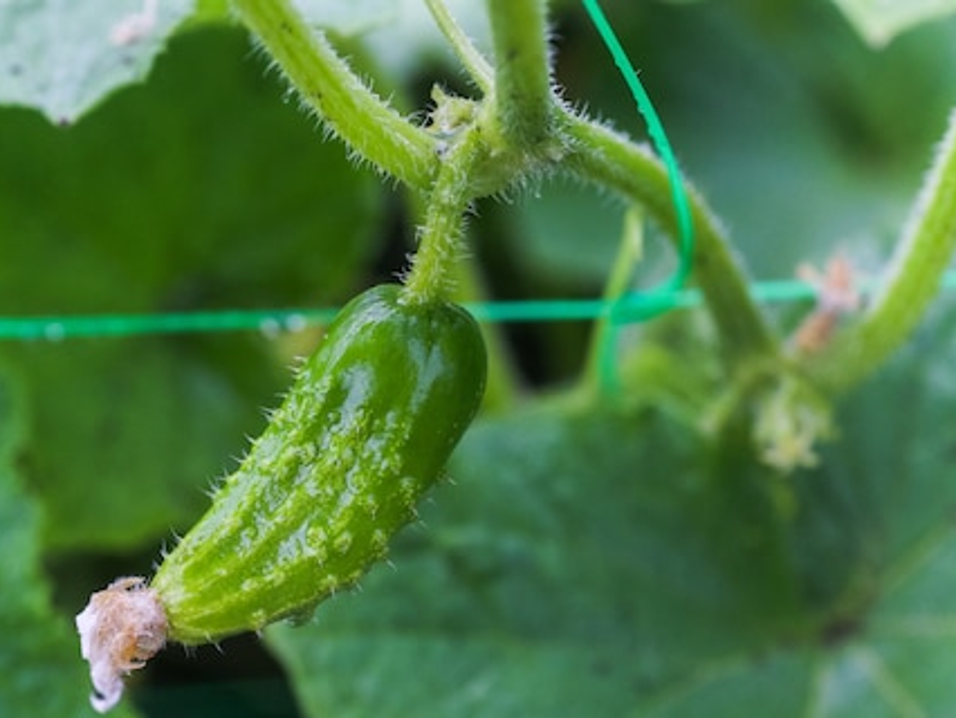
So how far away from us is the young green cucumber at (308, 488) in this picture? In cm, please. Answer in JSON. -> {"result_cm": 28.0}
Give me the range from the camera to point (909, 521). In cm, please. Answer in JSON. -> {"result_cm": 37.7}
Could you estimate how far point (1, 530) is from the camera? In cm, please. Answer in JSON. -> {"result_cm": 37.5}
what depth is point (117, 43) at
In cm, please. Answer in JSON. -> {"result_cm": 31.4}
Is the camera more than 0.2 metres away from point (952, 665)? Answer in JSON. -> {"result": true}
